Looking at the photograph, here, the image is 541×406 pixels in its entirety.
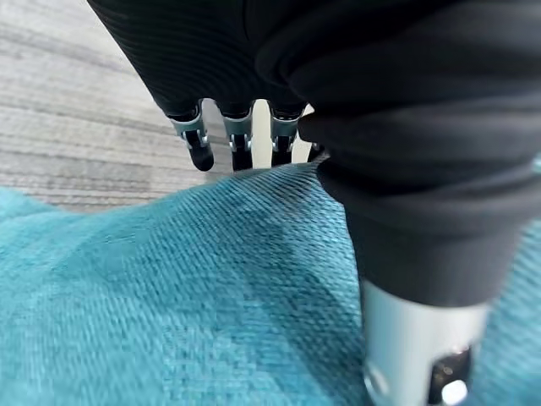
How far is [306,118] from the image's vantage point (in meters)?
0.068

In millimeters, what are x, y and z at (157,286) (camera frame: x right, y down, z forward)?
(-40, 23, 90)

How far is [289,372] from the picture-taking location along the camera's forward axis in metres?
0.071

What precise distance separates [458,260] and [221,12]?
3.02 inches

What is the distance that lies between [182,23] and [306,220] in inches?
2.77

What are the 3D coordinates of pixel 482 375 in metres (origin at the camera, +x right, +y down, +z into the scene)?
(0.050, 0.038, 0.063)

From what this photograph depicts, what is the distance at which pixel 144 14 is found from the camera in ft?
0.229

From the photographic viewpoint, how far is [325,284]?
0.085 m

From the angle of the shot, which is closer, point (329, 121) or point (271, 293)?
point (329, 121)

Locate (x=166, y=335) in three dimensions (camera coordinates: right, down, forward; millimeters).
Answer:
(-33, 35, 79)

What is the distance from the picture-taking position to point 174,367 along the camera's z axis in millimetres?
73

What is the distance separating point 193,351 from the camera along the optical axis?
75 millimetres

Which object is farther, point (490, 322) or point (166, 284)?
point (166, 284)

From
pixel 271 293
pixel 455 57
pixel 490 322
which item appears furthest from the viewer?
pixel 271 293

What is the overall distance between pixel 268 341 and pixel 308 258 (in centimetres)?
2.9

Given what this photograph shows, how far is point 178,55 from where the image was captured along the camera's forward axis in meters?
0.082

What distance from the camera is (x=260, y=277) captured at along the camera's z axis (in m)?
0.088

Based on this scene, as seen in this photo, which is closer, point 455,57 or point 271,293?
point 455,57

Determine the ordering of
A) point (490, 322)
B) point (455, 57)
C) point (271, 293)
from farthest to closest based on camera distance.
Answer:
point (271, 293), point (490, 322), point (455, 57)

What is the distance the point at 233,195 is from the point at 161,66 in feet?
0.170

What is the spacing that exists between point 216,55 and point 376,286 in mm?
80

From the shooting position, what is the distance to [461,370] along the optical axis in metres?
0.060

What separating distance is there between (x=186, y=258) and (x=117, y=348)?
0.108 feet
